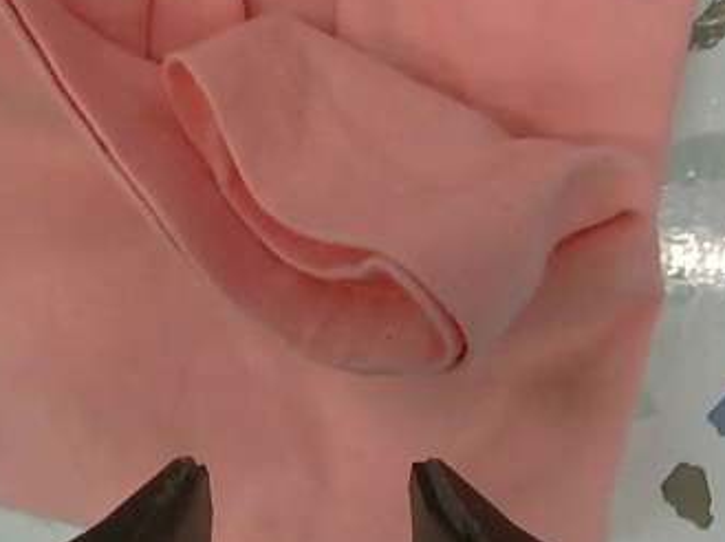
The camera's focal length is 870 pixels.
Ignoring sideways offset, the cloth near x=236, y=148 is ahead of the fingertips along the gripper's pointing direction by 5 cm.
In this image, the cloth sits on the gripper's left.
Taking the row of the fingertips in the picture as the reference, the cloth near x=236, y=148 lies above it.
